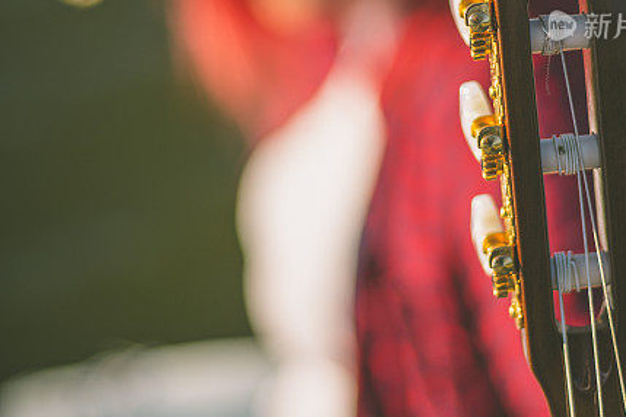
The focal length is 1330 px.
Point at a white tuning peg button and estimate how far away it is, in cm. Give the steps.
Pixel: (483, 226)
Endpoints: (483, 196), (489, 277)
Size in pixels = sqrt((489 - 483)**2 + (277 - 196)**2) = 81 px
Physical size ~ 2.6 cm
Depth = focal length * physical size / size in pixels = 1330 * 2.6 / 81 = 42.7 cm
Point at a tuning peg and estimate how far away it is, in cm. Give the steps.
Pixel: (480, 129)
Endpoints: (467, 82), (495, 177)
Size in pixels = sqrt((495 - 467)**2 + (177 - 82)**2) = 99 px
Physical size ~ 3.0 cm
Depth = focal length * physical size / size in pixels = 1330 * 3.0 / 99 = 40.3 cm
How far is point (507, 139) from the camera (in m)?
0.401
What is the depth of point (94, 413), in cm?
88.6
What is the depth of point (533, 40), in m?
0.392
